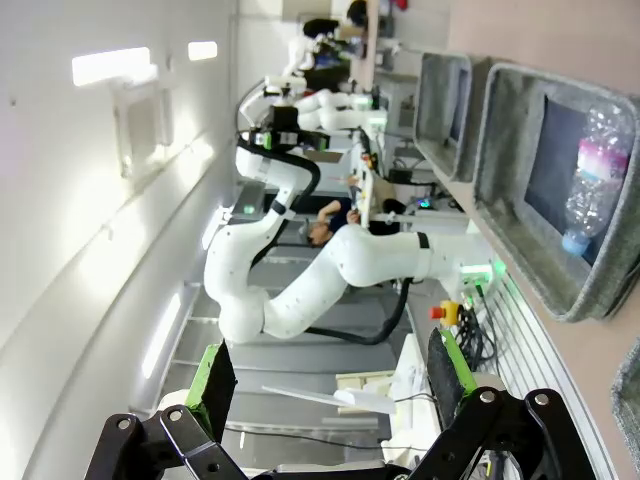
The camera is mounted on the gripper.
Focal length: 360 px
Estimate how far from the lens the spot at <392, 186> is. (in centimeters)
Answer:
256.7
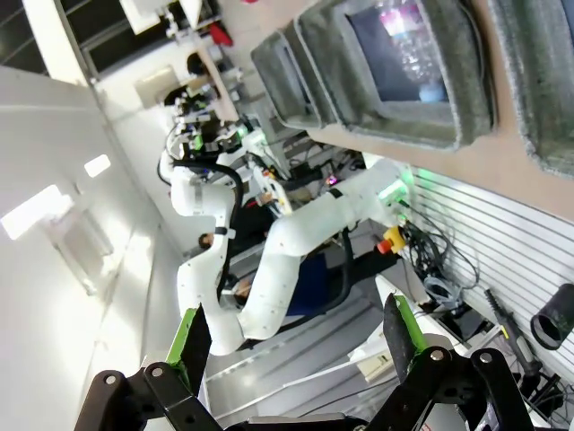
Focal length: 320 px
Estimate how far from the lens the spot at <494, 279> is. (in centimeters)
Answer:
65.7
